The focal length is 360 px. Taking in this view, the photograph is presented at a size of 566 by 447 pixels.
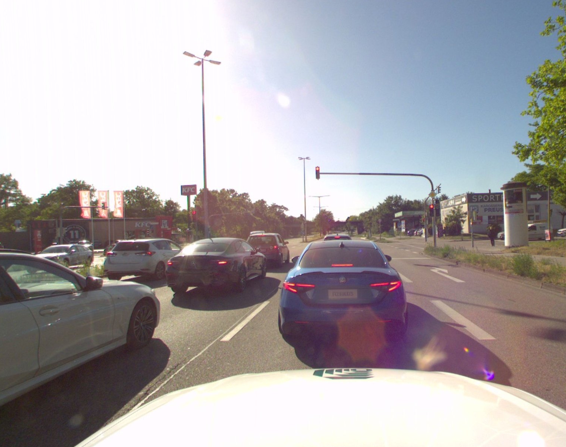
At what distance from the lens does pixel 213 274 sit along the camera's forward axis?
29.6ft

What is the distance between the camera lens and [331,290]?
4653 millimetres

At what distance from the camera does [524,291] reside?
27.0ft

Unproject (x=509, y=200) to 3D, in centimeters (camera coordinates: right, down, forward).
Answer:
(1407, -144, 2042)

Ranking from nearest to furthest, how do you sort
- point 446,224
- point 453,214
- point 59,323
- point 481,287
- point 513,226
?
point 59,323 < point 481,287 < point 513,226 < point 453,214 < point 446,224

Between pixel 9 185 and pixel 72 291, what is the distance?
103122mm

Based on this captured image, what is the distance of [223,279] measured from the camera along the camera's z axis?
9.12 meters

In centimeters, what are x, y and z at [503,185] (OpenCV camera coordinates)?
(1396, -239, 2089)

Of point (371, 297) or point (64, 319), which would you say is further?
point (371, 297)

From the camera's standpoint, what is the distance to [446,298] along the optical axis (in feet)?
25.1

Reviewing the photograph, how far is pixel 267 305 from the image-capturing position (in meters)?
7.65

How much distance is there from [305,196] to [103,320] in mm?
58101

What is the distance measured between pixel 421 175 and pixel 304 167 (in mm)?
39353

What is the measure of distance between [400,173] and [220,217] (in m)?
54.5

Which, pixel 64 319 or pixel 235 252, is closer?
pixel 64 319

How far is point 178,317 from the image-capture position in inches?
280

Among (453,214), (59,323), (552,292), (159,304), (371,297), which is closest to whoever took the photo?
(59,323)

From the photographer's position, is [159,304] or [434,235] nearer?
[159,304]

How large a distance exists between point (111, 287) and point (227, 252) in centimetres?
473

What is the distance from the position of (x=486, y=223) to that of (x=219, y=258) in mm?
52743

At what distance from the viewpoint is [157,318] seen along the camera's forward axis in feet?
18.6

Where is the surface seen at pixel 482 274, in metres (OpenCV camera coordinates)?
(7.17, 1.79, 11.90)

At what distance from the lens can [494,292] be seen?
27.0 feet
